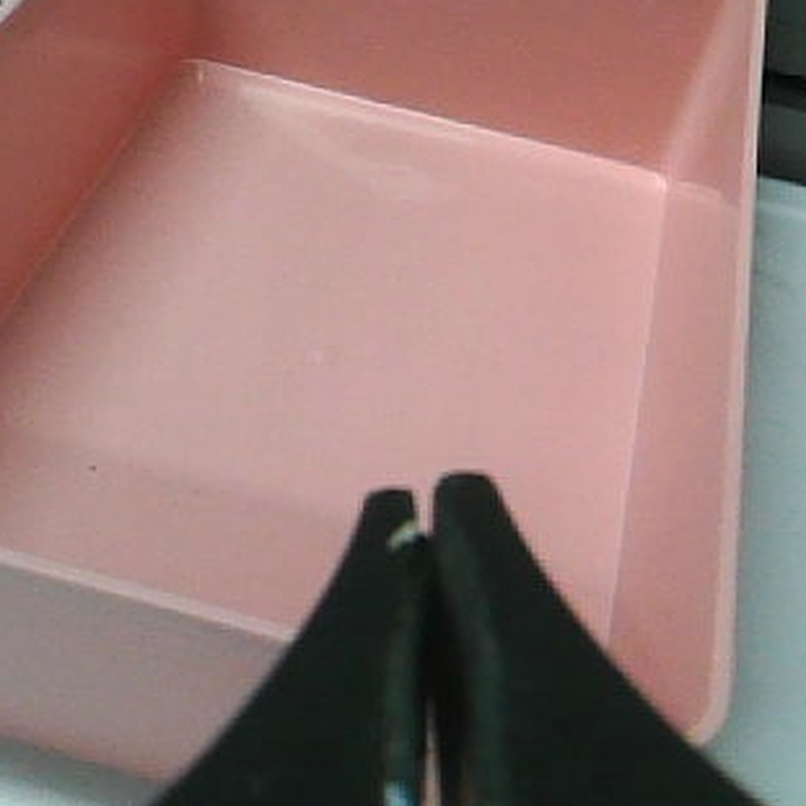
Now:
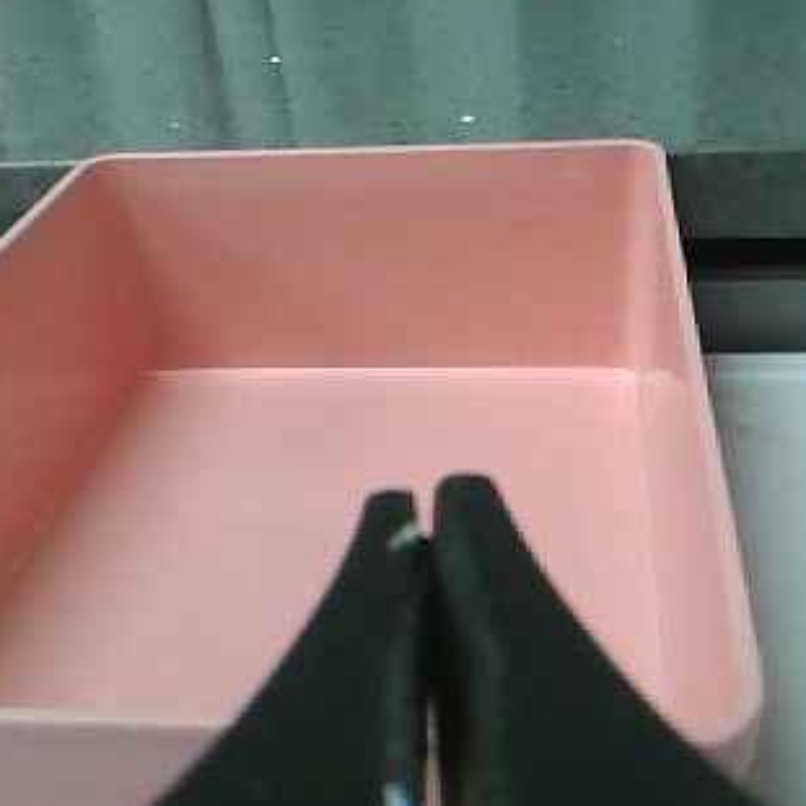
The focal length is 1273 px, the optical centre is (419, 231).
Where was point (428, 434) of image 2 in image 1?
[459, 213]
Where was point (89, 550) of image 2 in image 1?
[113, 261]
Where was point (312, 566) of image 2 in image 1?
[322, 329]
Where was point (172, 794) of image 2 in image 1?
on the gripper
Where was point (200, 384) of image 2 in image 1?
[241, 89]
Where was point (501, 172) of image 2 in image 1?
out of view
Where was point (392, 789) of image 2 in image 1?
on the gripper
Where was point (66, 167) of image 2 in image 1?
out of view
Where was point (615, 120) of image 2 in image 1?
out of view
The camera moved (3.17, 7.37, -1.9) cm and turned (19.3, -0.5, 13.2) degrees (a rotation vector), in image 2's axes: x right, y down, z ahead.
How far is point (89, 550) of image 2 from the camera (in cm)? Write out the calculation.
Same point in image 1: (113, 261)
Lens distortion: small
Corrected for the turn = (113, 261) rotated by (-19.3, 0.5, -13.2) degrees = (170, 782)
Shift in y = 782 - 550 = 232 px
Pixels from centre = 782 - 231 = 551 px
Depth = (focal length · move down - pixels from centre · move ahead) / shift = (1273 · 7.37 - 551 · (-1.9)) / 232 = (9382.01 - (-1046.9)) / 232 = 10428.91 / 232 = 45.0 cm
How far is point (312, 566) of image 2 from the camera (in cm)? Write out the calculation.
Same point in image 1: (322, 329)
Lens distortion: small
Corrected for the turn = (322, 329) rotated by (-19.3, 0.5, -13.2) degrees = (405, 807)
Shift in y = 807 - 566 = 241 px
Pixels from centre = 807 - 231 = 576 px
Depth = (focal length · move down - pixels from centre · move ahead) / shift = (1273 · 7.37 - 576 · (-1.9)) / 241 = (9382.01 - (-1094.4)) / 241 = 10476.41 / 241 = 43.5 cm
